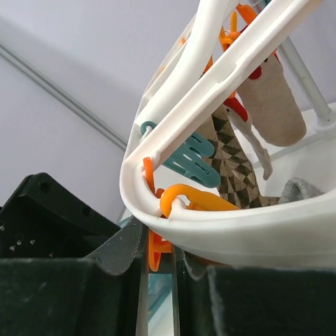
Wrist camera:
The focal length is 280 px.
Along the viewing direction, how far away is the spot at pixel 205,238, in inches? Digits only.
3.4
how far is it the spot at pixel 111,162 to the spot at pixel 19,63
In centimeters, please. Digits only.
43.5
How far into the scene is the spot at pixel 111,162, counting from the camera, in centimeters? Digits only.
103.4
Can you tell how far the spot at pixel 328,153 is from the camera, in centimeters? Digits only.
50.8
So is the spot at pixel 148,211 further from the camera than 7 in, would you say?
no
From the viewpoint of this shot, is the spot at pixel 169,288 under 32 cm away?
no
